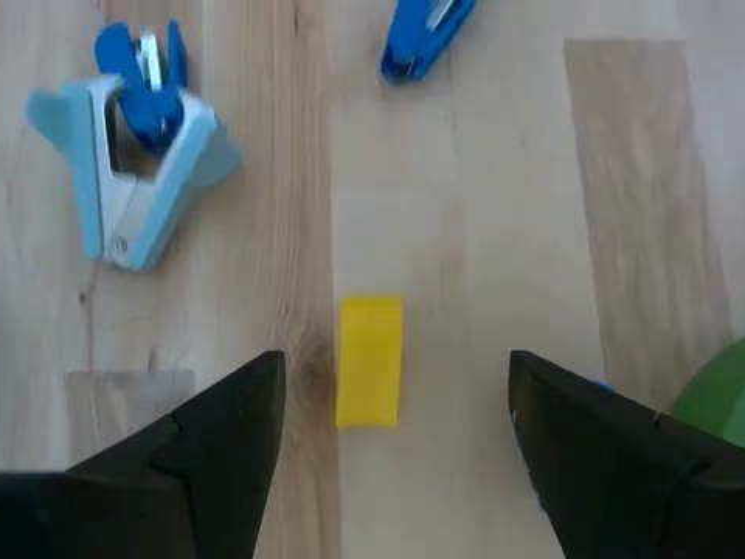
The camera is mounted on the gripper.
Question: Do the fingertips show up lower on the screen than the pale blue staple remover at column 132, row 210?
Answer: Yes.

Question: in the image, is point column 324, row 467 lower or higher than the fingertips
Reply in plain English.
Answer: Point column 324, row 467 is lower in the image.

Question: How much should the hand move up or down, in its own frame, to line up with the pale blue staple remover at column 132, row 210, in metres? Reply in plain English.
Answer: The up/down move of the end effector in its own frame that lines it up with the pale blue staple remover at column 132, row 210 is 0.025 metres up.

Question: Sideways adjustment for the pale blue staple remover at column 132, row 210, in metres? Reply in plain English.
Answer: I need to move sideways to line up with the pale blue staple remover at column 132, row 210, and the move is 0.076 metres left.

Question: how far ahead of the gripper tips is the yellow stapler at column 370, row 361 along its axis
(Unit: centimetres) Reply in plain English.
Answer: The axial distance from the jaws to the yellow stapler at column 370, row 361 is 2.7 centimetres.

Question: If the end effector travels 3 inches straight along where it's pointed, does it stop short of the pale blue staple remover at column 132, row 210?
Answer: No.

